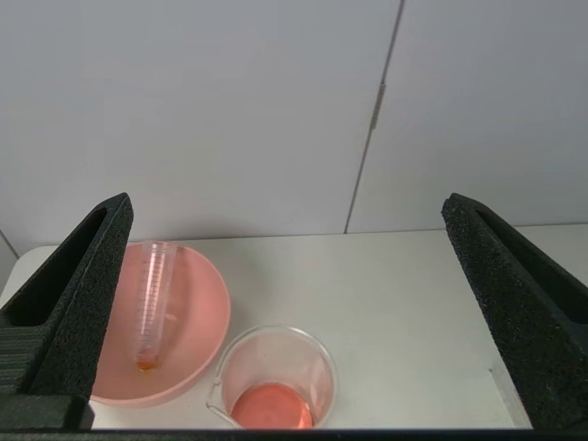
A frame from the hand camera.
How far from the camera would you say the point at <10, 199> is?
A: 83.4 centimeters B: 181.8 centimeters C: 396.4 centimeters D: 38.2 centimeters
D
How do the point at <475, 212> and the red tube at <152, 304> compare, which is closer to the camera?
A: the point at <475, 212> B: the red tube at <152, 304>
A
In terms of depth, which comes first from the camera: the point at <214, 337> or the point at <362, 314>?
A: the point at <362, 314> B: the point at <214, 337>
B
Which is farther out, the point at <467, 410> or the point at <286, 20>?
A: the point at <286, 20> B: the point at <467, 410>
B
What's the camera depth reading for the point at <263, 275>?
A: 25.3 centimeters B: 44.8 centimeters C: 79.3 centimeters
B
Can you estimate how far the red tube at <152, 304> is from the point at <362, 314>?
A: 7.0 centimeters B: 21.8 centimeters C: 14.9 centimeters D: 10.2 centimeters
B
